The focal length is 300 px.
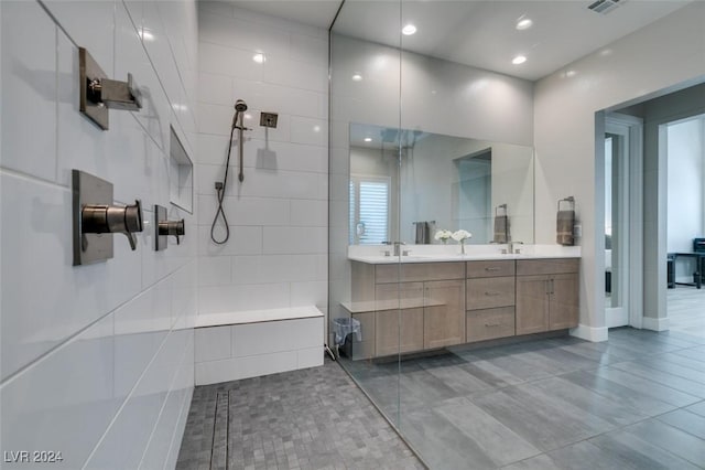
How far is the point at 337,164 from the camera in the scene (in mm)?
2645

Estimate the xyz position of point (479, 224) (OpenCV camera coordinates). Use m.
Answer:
(1.25, -0.10, 2.91)

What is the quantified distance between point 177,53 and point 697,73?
2.31 metres

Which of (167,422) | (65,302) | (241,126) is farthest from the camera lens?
(241,126)

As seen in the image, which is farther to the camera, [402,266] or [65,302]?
[402,266]

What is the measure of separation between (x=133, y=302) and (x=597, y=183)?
240 cm

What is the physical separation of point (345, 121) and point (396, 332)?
5.72 feet

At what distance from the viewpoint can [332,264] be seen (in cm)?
271

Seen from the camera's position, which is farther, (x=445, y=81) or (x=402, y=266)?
(x=445, y=81)

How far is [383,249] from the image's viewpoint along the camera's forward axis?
2.35 meters

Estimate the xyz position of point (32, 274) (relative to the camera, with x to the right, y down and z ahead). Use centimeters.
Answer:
(-37, 5, 34)

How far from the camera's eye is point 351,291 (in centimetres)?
245

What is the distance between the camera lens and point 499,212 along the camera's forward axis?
2.93 metres

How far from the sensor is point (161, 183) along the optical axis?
1.08m

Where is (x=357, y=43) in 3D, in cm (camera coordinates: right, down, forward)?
(4, -153, 237)

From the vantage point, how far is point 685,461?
1257mm

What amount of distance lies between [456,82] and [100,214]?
2.91 m

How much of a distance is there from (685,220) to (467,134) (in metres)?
1.85

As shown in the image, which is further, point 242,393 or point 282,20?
point 282,20

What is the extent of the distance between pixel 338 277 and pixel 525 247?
166 centimetres

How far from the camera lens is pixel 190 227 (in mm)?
1910

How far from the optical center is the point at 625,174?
5.36 ft

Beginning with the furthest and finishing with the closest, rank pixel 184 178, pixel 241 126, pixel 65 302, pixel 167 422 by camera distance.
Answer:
pixel 241 126, pixel 184 178, pixel 167 422, pixel 65 302
